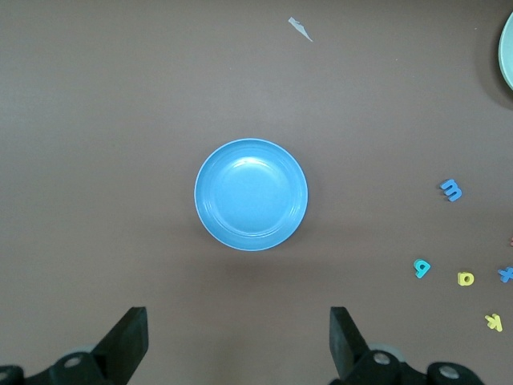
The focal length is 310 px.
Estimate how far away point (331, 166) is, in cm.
55.6
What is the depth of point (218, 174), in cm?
55.6
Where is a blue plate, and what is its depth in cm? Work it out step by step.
Location: (250, 190)
Edge pixels: (195, 194), (307, 194)
Size in the image = 307 − 195 = 112 px
True size ≈ 19.6 cm
Depth = focal length × true size / size in the image = 310 × 19.6 / 112 = 54.2 cm
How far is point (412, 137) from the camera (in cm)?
54.5
